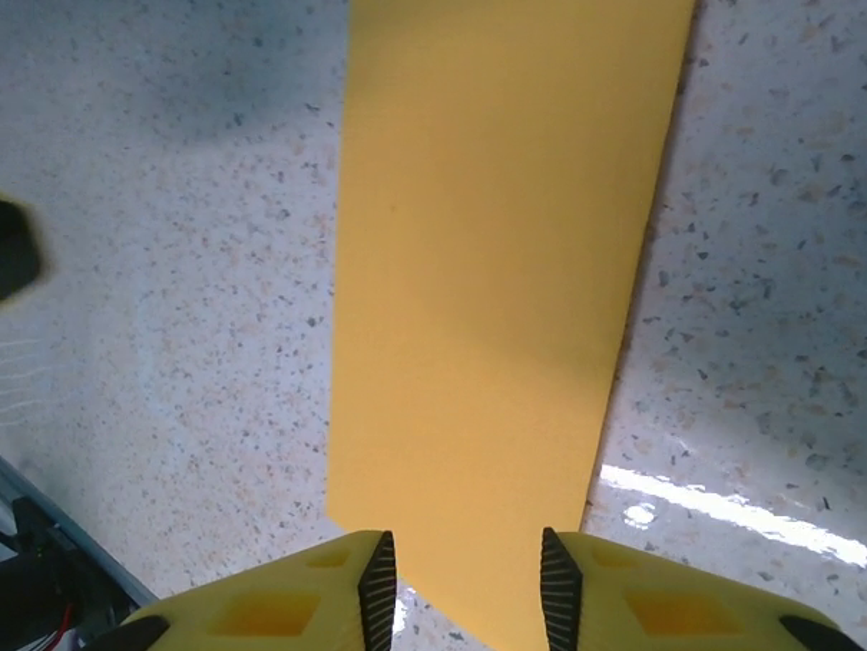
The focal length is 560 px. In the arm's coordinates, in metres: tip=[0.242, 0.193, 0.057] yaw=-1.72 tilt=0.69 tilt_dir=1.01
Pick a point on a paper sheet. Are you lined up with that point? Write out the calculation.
Paper sheet: at (508, 121)
Going straight down, the gripper lands at: (597, 461)
Offset right in the image ≈ -0.024 m
Offset up in the image ≈ 0.078 m
Image right, in the arm's axes = (cos(yaw), sin(yaw)) = (cos(-1.72), sin(-1.72)) = (-0.149, -0.989)
Image up, in the arm's axes = (-sin(yaw), cos(yaw)) = (0.989, -0.149)
Move = offset right × image right + offset up × image up = -0.024 × (-0.149, -0.989) + 0.078 × (0.989, -0.149) = (0.081, 0.012) m
Target = tip + move = (0.242, 0.193) + (0.081, 0.012) = (0.323, 0.205) m
Length of the move = √(0.081² + 0.012²) = 0.082 m
Lined up (within 0.02 m)? 0.082 ≥ 0.02, so no
